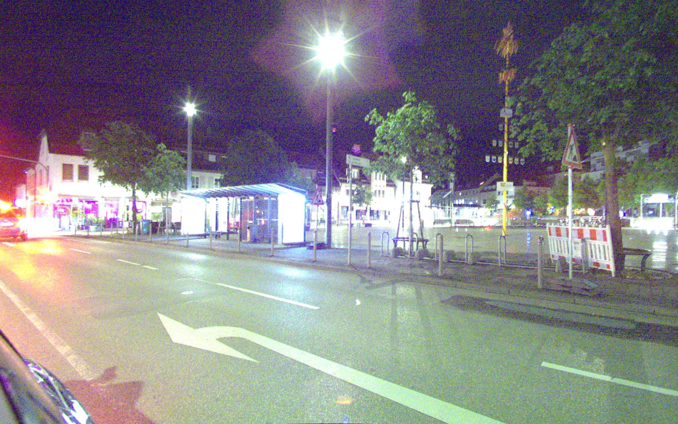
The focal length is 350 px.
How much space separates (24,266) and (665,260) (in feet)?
60.7

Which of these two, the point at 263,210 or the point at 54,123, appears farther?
the point at 54,123

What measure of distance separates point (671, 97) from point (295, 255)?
33.6ft

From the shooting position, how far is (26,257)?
41.3ft

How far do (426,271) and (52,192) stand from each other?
3691 centimetres

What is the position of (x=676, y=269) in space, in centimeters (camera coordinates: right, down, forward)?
(820, 136, 843)

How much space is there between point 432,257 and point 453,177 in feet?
11.7

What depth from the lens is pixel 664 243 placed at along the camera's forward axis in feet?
50.4

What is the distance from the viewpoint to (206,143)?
43874 millimetres

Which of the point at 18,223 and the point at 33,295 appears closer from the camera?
the point at 33,295

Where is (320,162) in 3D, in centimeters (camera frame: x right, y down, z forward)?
(-201, -739, 5546)

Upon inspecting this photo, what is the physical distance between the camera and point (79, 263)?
10947mm

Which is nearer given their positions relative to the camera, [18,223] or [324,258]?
[324,258]

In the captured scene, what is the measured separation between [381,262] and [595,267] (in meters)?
5.20

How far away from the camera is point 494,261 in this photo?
9.65m

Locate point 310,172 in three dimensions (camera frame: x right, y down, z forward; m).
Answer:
(-3.42, -5.42, 50.87)

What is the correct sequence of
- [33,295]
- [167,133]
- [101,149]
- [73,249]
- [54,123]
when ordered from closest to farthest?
[33,295] → [73,249] → [101,149] → [54,123] → [167,133]

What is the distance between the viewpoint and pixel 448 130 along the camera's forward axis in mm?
11930

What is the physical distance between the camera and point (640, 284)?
6766 millimetres

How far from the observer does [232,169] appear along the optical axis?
3409cm

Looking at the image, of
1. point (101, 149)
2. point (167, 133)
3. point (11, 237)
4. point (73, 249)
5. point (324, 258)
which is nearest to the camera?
point (324, 258)

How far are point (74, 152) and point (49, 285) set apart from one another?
3249 centimetres

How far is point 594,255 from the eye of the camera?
8.17 m
